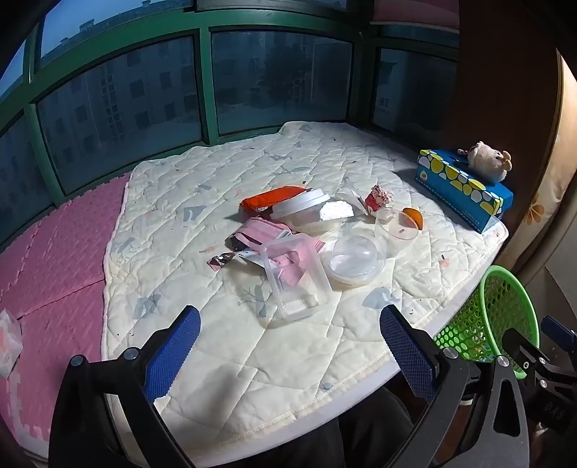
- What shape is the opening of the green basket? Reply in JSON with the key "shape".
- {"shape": "round"}
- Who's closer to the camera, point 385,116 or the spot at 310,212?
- The spot at 310,212.
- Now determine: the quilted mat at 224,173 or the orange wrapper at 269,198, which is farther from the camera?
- The quilted mat.
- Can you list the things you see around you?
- I see a pile of wrappers and clear plastic containers on a quilted cover, a blue and yellow box with a small plush toy on it, a green basket, a curtain and windows.
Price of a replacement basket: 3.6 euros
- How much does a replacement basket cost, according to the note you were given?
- A replacement basket costs 3.6 euros.
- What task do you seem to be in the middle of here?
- I seem to be tidying or sorting the packets and plastic containers piled on the table.
